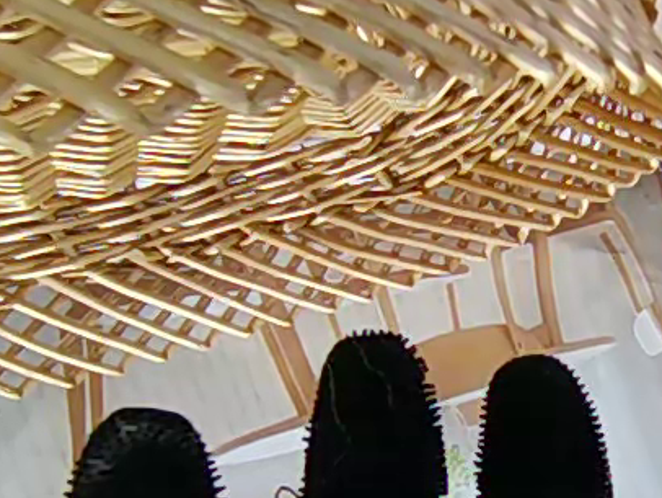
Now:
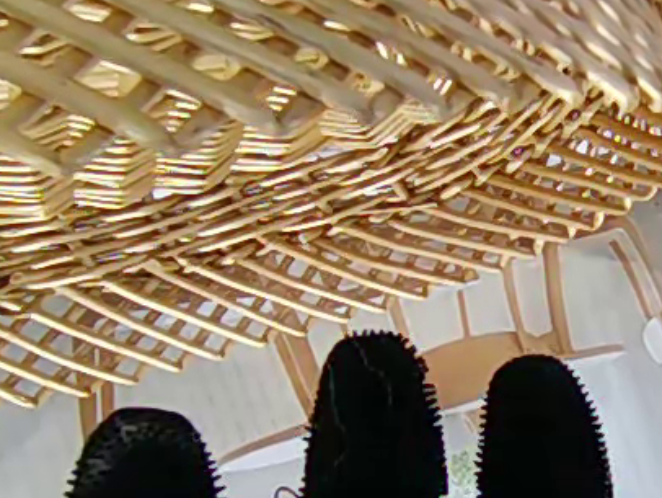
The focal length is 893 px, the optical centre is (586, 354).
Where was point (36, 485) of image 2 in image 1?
[26, 481]
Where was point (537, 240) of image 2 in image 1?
[522, 229]
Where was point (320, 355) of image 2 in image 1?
[312, 349]
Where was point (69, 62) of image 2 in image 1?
[40, 42]
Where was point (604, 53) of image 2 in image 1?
[581, 35]
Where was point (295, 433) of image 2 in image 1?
[286, 427]
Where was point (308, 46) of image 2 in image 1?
[281, 26]
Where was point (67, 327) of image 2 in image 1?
[51, 318]
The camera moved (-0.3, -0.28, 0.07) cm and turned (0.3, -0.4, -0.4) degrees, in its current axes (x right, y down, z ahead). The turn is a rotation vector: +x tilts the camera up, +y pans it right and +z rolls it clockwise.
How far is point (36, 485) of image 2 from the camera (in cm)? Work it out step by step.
Match in image 1: (26, 481)
Lens distortion: small
Without the rotation = (26, 481) rotated by (-0.3, 0.4, 0.4) degrees = (33, 481)
Shift in y = 481 − 485 = -4 px, too small to triangulate
Estimated depth ≈ 58.5 cm
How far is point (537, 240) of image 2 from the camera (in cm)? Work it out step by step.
Match in image 1: (522, 229)
Lens distortion: small
Without the rotation = (522, 229) rotated by (-0.3, 0.4, 0.4) degrees = (529, 233)
Shift in x = 529 − 537 = -8 px, too small to triangulate
Estimated depth ≈ 33.8 cm
